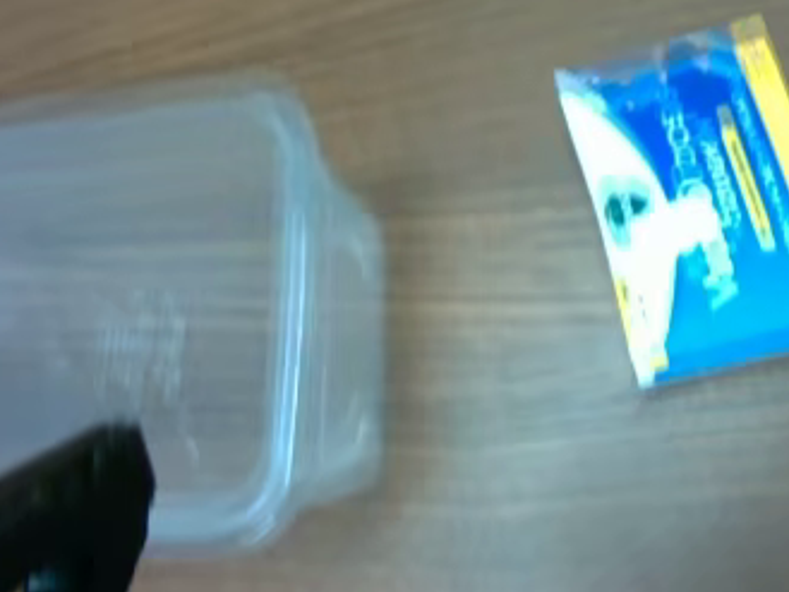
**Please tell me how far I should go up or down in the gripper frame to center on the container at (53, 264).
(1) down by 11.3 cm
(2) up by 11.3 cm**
1

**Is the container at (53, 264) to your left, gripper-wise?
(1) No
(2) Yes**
2

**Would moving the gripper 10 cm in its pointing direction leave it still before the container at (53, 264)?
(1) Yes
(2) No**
1

